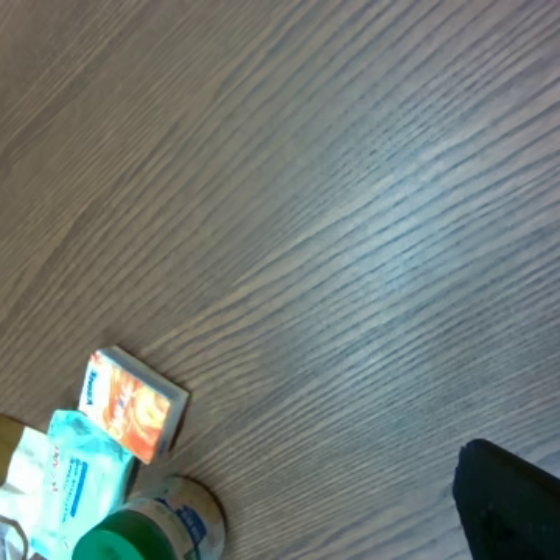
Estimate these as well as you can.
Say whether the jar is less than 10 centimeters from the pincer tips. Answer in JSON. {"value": false}
